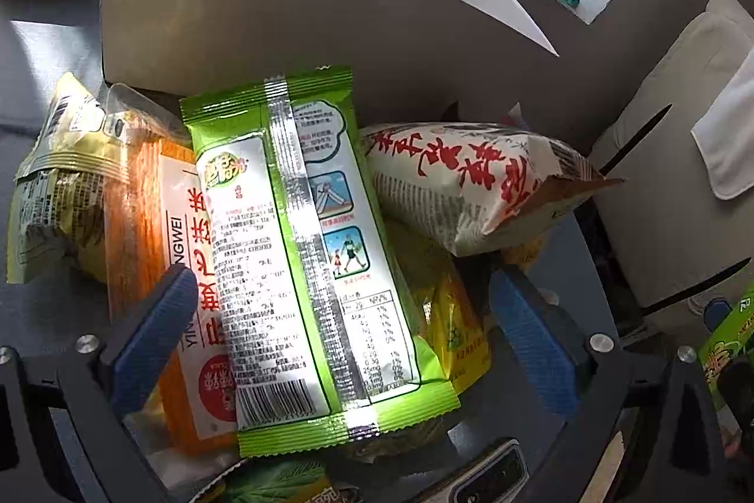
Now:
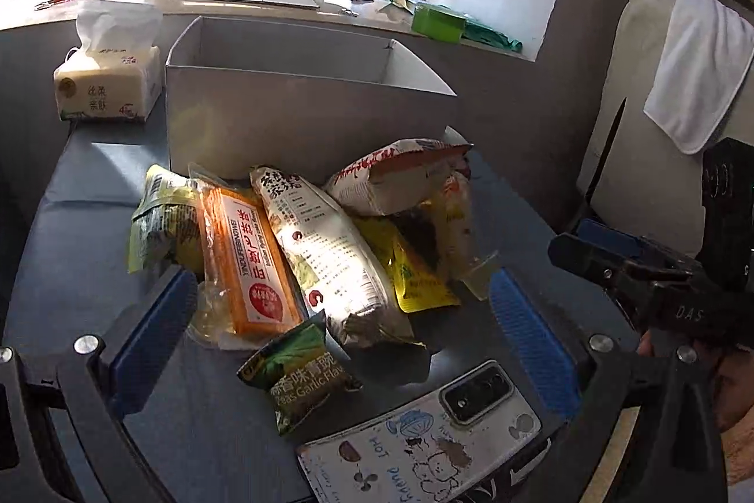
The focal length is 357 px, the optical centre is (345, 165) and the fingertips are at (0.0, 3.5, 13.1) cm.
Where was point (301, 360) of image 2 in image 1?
out of view
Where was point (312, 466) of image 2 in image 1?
out of view
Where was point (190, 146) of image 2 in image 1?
[141, 34]
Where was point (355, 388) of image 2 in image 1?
[355, 501]
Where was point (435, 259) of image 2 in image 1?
[481, 303]
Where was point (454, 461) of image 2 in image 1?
out of view
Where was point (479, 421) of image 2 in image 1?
out of view
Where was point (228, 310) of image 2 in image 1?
[161, 407]
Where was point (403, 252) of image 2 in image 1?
[455, 303]
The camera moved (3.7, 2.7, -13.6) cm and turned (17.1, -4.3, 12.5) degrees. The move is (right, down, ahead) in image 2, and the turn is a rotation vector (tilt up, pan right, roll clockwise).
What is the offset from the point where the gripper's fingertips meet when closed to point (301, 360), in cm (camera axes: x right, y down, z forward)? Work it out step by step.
In image 1: out of view, so can't triangulate
Estimated depth ≈ 17.8 cm
Right of the camera ≈ -2.5 cm
Down from the camera ≈ 11.0 cm
Offset = (right, down, depth) − fingertips = (-2.5, 11.0, 17.8) − (0.0, 3.5, 13.1) = (-2.5, 7.5, 4.7) cm
Between the fingers? no
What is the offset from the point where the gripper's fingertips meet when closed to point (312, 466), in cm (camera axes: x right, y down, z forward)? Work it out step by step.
In image 1: out of view, so can't triangulate
Estimated depth ≈ 14.4 cm
Right of the camera ≈ -1.9 cm
Down from the camera ≈ 16.8 cm
Offset = (right, down, depth) − fingertips = (-1.9, 16.8, 14.4) − (0.0, 3.5, 13.1) = (-1.9, 13.3, 1.3) cm
Between the fingers? no
